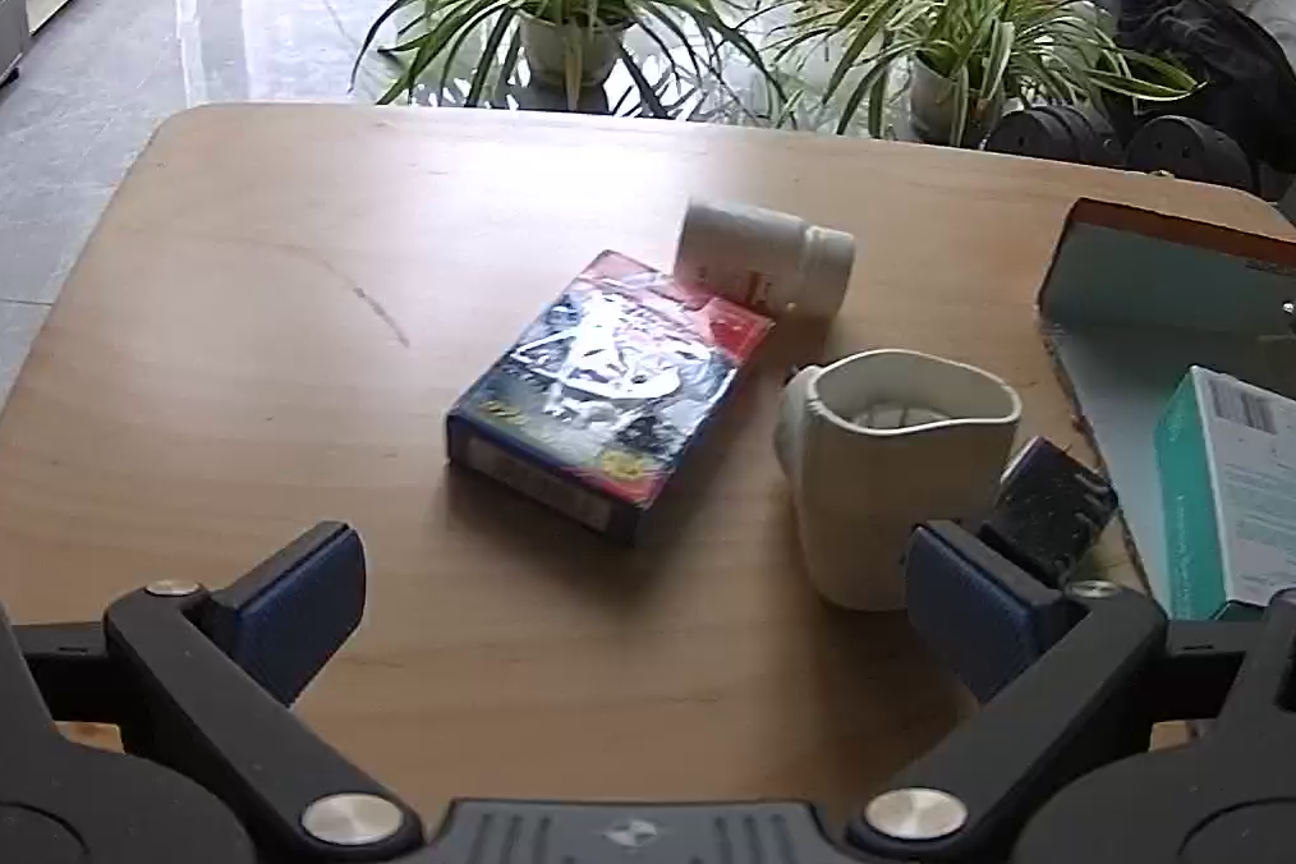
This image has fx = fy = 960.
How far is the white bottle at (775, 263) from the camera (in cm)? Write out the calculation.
True span ≈ 5.6 cm
Opposite edges: (682, 235), (847, 285)
Span in the image = √((847 - 682)² + (285 - 235)²) = 172 px
Depth = focal length × true span / span in the image = 960 × 5.6 / 172 = 31.3 cm
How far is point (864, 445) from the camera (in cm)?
20.0
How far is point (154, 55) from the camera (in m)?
1.20
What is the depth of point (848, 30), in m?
1.10
